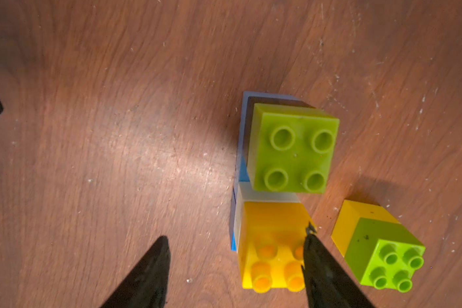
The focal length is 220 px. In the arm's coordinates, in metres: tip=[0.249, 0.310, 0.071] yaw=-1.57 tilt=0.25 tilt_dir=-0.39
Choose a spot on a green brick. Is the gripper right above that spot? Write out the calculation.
Green brick: pixel (385, 252)
Where the gripper would land: (241, 233)
Error right in the picture ≈ 0.084 m
Error up in the picture ≈ -0.024 m
Picture right, in the arm's axes = (cos(yaw), sin(yaw)) = (cos(-1.57), sin(-1.57)) = (0.001, -1.000)
Picture up, in the arm's axes = (-sin(yaw), cos(yaw)) = (1.000, 0.001)
Move = error right × picture right + error up × picture up = 0.084 × (0.001, -1.000) + (-0.024) × (1.000, 0.001) = (-0.024, -0.084) m
Goal = tip + move = (0.249, 0.310) + (-0.024, -0.084) = (0.225, 0.226) m
Distance to move = √((-0.024)² + (-0.084)²) = 0.087 m
Lined up (within 0.02 m)? 0.087 ≥ 0.02, so no
